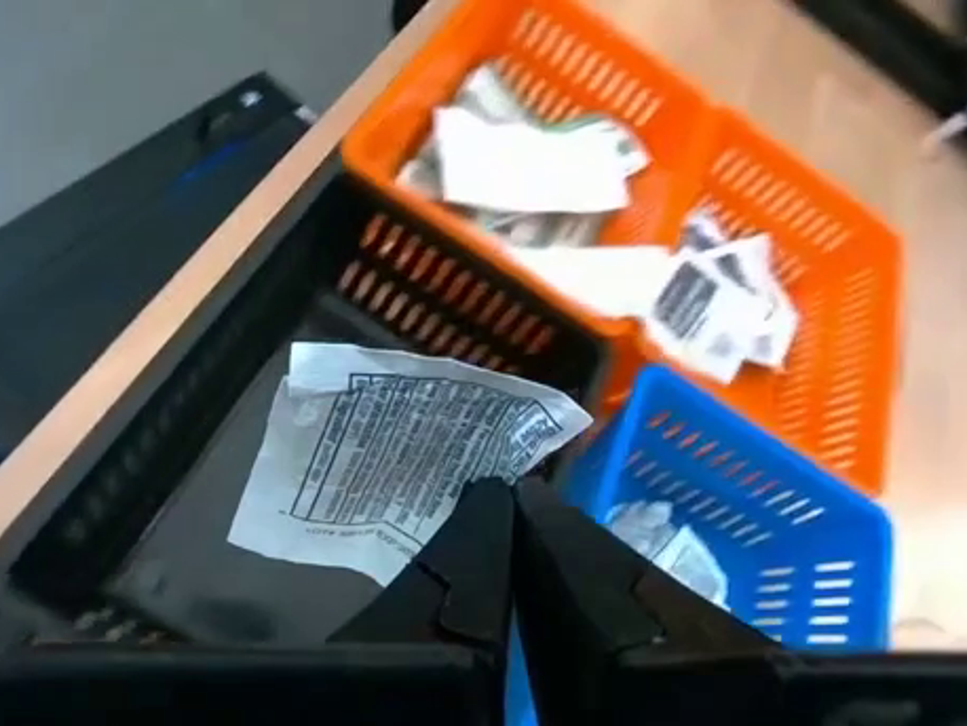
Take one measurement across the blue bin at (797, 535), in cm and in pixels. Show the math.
True span ≈ 11.5 cm
Edge pixels: (605, 429), (888, 613)
Span in the image = √((888 - 605)² + (613 - 429)²) = 338 px
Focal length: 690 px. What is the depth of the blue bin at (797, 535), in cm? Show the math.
Depth = focal length × true span / span in the image = 690 × 11.5 / 338 = 23.5 cm
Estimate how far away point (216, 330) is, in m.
0.184
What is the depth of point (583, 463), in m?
0.221
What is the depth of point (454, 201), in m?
0.276
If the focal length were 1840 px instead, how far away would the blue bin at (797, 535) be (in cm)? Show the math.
Depth = focal length × true span / span in the image = 1840 × 11.5 / 338 = 62.6 cm
